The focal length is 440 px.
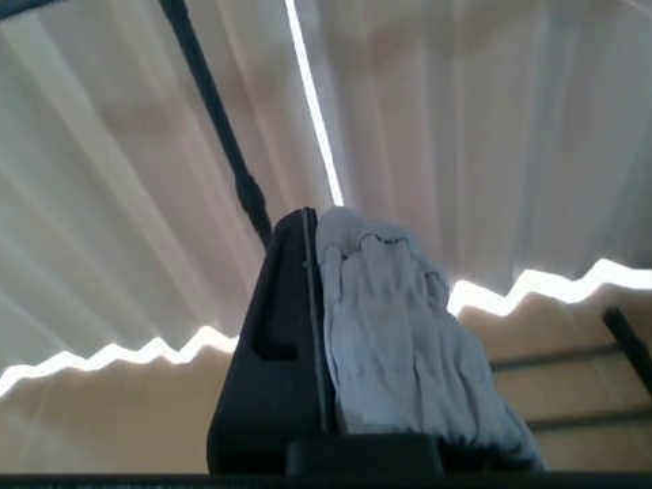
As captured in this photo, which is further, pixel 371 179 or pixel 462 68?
pixel 371 179

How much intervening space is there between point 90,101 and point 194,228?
0.352m

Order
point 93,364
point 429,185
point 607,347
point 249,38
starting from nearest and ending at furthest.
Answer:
point 249,38 → point 429,185 → point 607,347 → point 93,364

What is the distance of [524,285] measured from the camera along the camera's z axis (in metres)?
1.254

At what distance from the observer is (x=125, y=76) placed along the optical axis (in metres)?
0.731

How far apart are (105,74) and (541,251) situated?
41.70 inches

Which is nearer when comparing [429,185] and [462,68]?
[462,68]

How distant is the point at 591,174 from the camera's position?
0.976 meters

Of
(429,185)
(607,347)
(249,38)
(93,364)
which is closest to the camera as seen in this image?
(249,38)

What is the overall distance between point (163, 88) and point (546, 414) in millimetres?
1081

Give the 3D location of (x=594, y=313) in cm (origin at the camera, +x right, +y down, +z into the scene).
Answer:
(68.2, 17.5, 120.4)

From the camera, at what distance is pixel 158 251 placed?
1.051 m

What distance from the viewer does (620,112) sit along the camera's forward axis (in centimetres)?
87.1

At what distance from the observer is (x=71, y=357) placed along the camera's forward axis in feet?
4.554

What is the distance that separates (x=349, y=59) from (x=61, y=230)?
0.723 metres

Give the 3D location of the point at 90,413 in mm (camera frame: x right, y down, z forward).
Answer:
(-719, 515, 1289)

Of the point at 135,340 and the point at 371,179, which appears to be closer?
the point at 371,179

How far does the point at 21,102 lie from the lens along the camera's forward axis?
0.748 meters

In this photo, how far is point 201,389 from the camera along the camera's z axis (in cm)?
127.8

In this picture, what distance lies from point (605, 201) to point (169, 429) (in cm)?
123.2

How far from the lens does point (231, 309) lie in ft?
4.077

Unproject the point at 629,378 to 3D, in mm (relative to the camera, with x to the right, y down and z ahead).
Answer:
(695, 309, 1090)

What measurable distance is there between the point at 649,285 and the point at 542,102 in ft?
2.289
